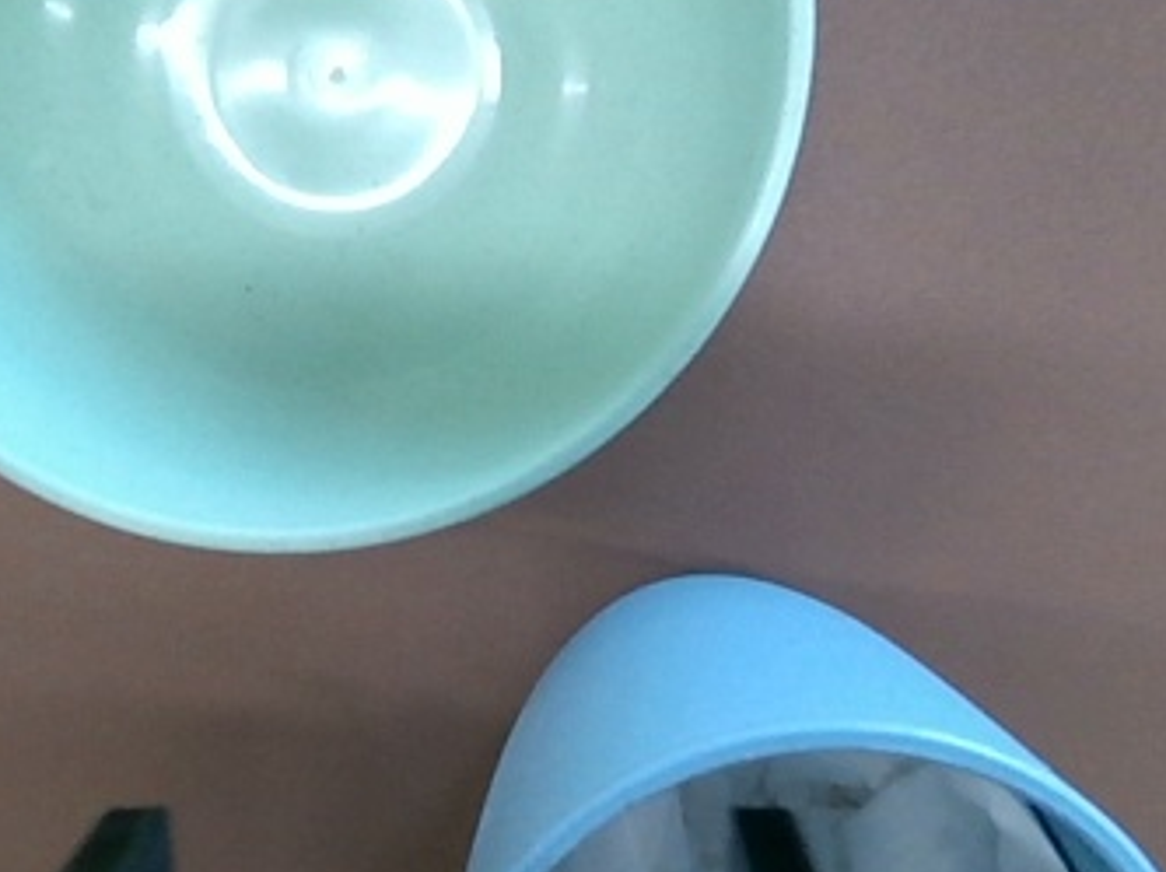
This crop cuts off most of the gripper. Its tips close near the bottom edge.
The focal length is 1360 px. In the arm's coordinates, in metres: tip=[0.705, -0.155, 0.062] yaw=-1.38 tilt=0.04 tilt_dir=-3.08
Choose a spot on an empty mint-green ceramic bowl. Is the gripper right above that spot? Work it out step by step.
Empty mint-green ceramic bowl: pixel (281, 26)
Spot straight below the gripper: (447, 868)
Offset right in the picture ≈ -0.027 m
Offset up in the picture ≈ 0.107 m
Picture right, in the arm's axes = (cos(yaw), sin(yaw)) = (cos(-1.38), sin(-1.38)) = (0.190, -0.982)
Picture up, in the arm's axes = (-sin(yaw), cos(yaw)) = (0.982, 0.190)
Move = offset right * picture right + offset up * picture up = -0.027 * (0.190, -0.982) + 0.107 * (0.982, 0.190) = (0.100, 0.047) m
Target = tip + move = (0.705, -0.155) + (0.100, 0.047) = (0.805, -0.108) m
Length of the move = sqrt(0.100^2 + 0.047^2) = 0.110 m
Lined up (within 0.02 m)? 0.110 >= 0.02, so no
